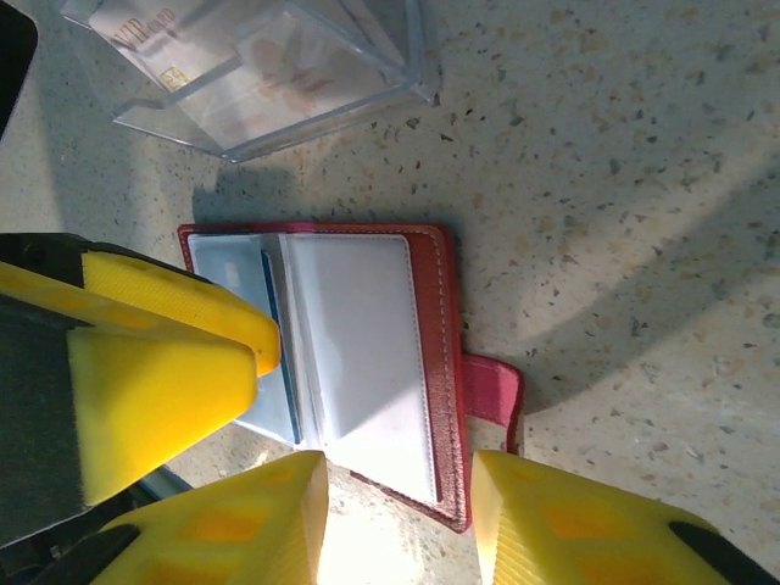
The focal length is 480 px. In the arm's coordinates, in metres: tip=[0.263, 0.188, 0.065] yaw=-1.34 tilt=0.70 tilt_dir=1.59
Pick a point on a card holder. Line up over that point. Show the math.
Card holder: at (446, 341)
Where the gripper would land: (526, 370)
Offset right in the picture: about -0.022 m
Offset up in the picture: about 0.005 m
Picture right, in the arm's axes = (cos(yaw), sin(yaw)) = (cos(-1.34), sin(-1.34)) = (0.229, -0.973)
Picture up, in the arm's axes = (-sin(yaw), cos(yaw)) = (0.973, 0.229)
Move = offset right * picture right + offset up * picture up = -0.022 * (0.229, -0.973) + 0.005 * (0.973, 0.229) = (0.000, 0.023) m
New position = tip + move = (0.263, 0.188) + (0.000, 0.023) = (0.263, 0.211) m
Length of the move = sqrt(0.000^2 + 0.023^2) = 0.023 m
Lined up to begin with (within 0.02 m)? 0.023 >= 0.02, so no
